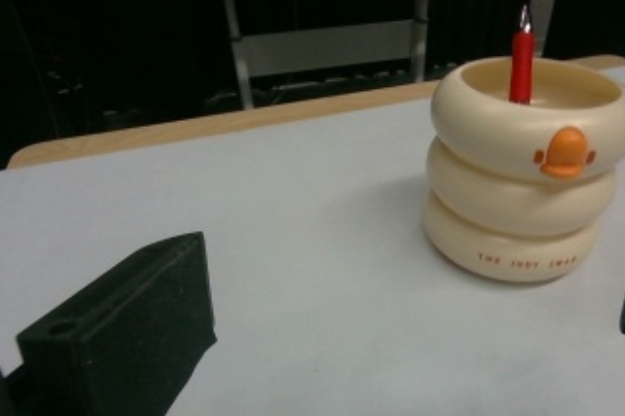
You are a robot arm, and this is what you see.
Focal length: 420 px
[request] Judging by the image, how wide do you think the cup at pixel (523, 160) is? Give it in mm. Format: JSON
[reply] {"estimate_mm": 96}
